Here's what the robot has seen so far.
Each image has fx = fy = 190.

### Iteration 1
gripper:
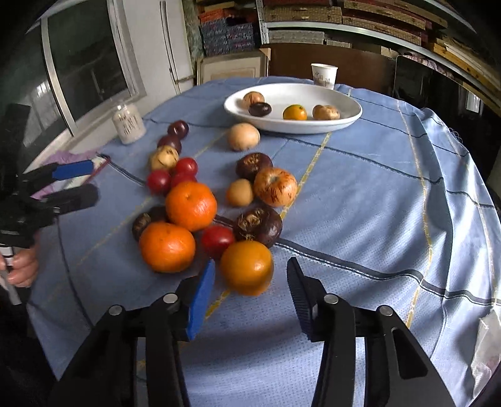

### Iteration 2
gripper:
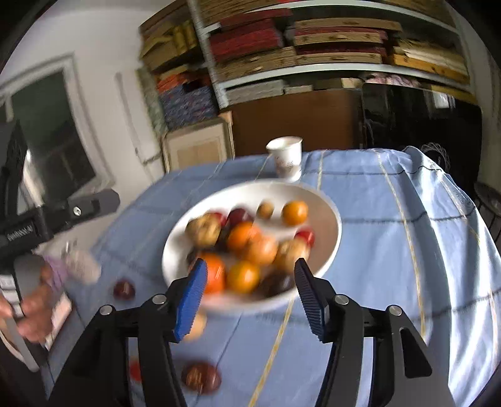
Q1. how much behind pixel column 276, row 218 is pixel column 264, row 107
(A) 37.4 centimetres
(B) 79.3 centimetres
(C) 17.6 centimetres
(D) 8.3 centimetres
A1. (B)

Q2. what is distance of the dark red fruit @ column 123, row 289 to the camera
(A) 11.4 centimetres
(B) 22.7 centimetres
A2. (B)

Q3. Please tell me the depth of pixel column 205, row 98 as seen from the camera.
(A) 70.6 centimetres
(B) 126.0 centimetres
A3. (B)

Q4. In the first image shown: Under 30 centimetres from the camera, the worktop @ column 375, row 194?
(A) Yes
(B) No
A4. (A)

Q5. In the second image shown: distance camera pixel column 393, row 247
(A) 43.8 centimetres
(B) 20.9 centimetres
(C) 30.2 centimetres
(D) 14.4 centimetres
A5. (B)

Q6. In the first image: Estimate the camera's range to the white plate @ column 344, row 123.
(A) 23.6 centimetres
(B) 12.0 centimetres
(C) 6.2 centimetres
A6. (A)

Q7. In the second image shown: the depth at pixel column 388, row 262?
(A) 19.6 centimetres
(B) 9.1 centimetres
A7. (A)

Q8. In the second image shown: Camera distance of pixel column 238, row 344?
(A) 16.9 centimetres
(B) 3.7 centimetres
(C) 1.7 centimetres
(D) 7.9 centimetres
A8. (A)

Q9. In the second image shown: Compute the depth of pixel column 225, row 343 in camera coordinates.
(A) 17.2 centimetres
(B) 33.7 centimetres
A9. (A)

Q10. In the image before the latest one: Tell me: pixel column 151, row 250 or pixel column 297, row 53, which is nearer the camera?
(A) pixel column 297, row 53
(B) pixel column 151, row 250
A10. (B)

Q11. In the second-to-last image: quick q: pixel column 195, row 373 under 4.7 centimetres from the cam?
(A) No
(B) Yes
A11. (A)

